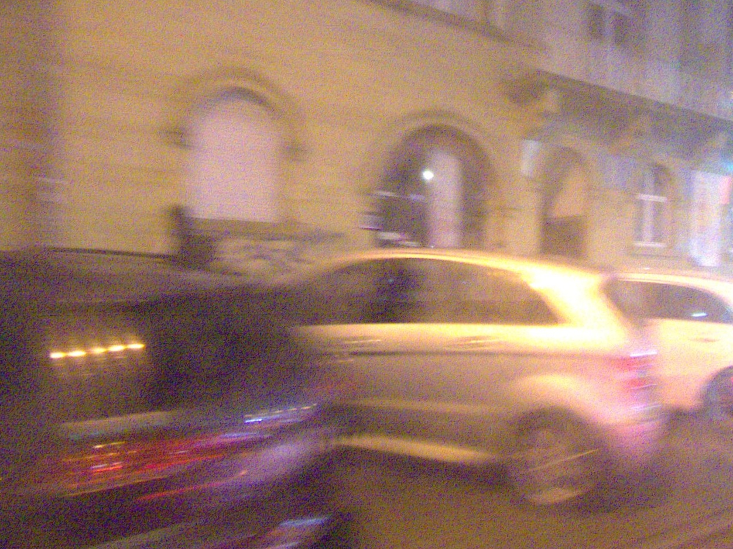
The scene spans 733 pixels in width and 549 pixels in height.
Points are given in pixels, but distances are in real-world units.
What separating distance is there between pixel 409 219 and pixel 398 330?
38.7 feet

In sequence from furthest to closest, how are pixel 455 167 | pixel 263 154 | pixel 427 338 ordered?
pixel 455 167
pixel 263 154
pixel 427 338

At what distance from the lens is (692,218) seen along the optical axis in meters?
13.0

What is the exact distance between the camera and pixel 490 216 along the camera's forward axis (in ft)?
36.7

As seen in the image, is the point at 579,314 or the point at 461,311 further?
the point at 461,311

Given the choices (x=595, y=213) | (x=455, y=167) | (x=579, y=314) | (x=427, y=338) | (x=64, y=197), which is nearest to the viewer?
(x=579, y=314)

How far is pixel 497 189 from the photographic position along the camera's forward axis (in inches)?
431

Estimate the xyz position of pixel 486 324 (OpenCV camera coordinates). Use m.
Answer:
(0.78, 0.31, 3.70)

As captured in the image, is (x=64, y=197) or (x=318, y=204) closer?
(x=64, y=197)

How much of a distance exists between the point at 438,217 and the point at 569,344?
7.17m

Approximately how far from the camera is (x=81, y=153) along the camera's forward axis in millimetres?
7851

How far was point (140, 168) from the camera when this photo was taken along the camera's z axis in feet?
26.7

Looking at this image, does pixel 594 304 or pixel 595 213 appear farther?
pixel 595 213

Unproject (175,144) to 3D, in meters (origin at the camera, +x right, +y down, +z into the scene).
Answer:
(-2.56, -1.71, 8.30)

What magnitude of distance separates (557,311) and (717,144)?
11.4 metres

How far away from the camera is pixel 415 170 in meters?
13.4

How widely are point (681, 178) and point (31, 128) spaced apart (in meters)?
12.4

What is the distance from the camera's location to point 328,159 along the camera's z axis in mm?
9243

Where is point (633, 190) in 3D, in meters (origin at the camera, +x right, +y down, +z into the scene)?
(5.80, -1.75, 12.07)

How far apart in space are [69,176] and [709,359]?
7.66 metres

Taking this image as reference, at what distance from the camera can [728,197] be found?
529 inches

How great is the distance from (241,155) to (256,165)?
0.79ft

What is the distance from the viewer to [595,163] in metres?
11.6
